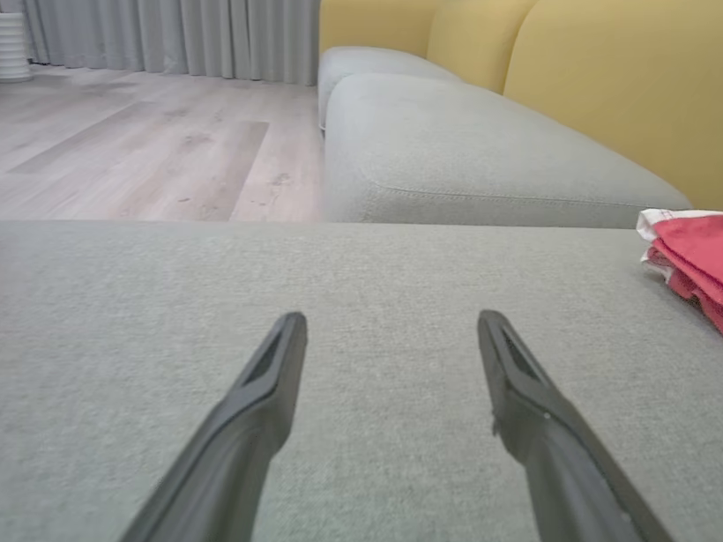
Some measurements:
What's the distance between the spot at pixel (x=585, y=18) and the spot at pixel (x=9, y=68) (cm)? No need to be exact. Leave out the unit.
300
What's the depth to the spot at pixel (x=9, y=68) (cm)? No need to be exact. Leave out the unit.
253
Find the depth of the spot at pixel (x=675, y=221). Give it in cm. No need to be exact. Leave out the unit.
28
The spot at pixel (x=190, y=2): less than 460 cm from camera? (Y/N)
Y
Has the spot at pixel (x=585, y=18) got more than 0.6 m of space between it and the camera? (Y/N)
Y
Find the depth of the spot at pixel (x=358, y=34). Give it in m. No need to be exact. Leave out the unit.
2.65
